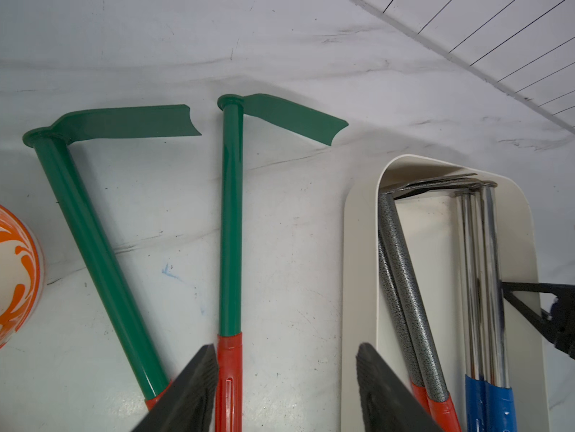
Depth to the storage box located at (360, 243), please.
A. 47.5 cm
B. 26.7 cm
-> B.
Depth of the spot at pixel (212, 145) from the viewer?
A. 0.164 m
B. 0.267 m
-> B.
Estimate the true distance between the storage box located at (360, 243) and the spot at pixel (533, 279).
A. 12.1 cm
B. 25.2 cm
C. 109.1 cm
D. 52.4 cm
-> B.
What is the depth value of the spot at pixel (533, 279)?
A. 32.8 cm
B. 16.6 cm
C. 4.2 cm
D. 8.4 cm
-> A.
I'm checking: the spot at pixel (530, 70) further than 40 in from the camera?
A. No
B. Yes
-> A.
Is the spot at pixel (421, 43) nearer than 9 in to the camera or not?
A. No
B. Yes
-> A.
